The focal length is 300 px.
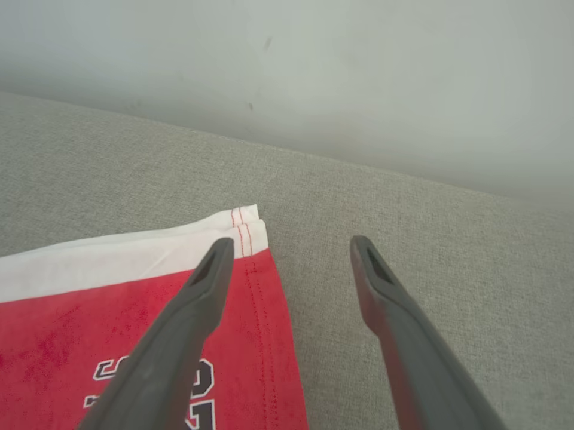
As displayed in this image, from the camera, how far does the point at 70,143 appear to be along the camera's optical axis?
262 millimetres

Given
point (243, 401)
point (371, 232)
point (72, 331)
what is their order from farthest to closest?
point (371, 232)
point (72, 331)
point (243, 401)

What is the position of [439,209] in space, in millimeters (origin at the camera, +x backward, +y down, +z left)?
(-220, -5, -118)

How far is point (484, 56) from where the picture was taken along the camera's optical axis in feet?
0.84

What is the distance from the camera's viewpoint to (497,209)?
22.2cm

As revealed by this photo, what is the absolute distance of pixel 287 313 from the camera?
167 mm

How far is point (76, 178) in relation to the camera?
9.29 inches

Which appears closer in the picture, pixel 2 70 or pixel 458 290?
pixel 458 290

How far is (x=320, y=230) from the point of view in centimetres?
20.7

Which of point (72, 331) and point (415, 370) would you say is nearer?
point (415, 370)

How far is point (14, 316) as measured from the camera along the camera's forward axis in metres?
0.17

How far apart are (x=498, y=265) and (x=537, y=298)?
3.1 cm

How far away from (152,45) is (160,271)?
29.0 cm

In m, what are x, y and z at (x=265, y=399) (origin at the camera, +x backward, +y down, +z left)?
(-0.138, 0.092, 0.011)

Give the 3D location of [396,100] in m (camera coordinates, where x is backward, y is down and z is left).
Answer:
(-0.314, -0.122, -0.117)

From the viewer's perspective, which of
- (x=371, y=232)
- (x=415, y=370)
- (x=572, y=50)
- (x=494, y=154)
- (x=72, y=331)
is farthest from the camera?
(x=494, y=154)

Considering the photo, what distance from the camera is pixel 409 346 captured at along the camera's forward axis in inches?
2.57

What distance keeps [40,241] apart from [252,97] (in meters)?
0.26

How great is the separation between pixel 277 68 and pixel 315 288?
254mm

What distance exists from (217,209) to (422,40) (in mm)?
233

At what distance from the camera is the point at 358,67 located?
299 mm

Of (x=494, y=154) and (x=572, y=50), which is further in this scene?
(x=494, y=154)

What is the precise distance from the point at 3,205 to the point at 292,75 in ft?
0.93
